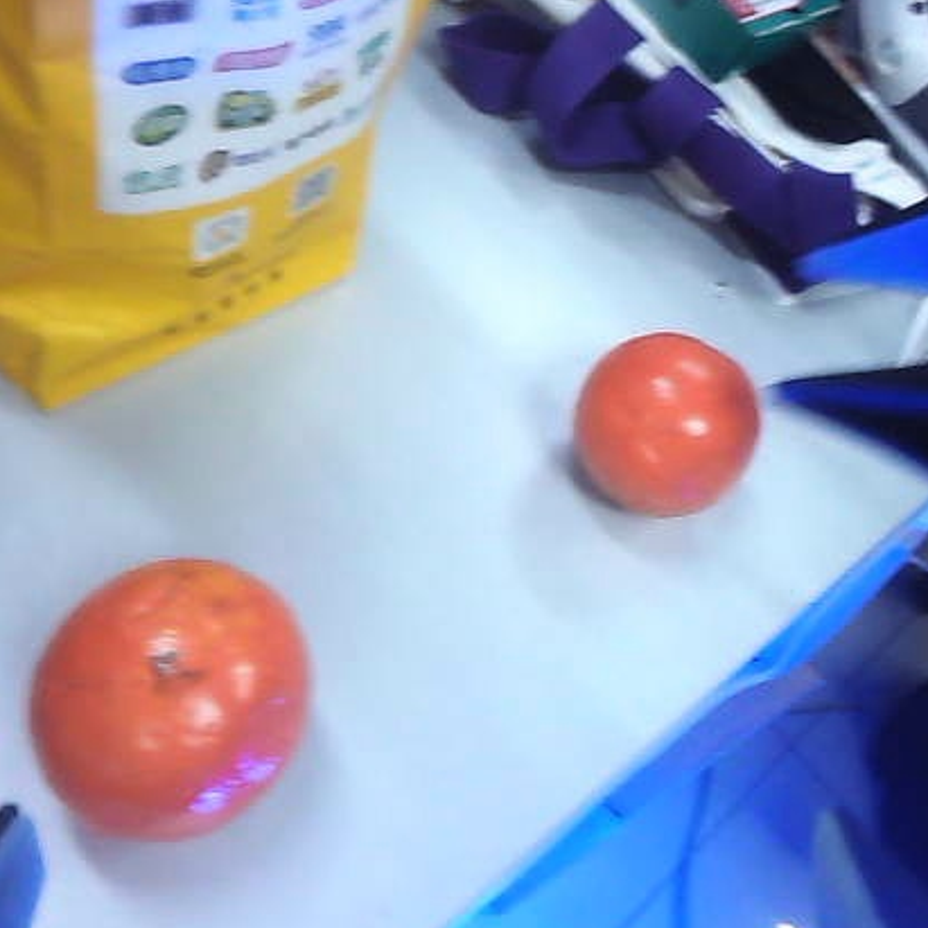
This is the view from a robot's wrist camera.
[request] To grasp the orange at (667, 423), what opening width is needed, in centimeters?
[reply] Around 7.5 cm.
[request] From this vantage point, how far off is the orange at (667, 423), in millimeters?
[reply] Around 397 mm.
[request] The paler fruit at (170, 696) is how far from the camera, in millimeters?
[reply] Around 270 mm.
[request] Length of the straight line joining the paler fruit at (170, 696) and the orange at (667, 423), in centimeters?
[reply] Around 20.8 cm.
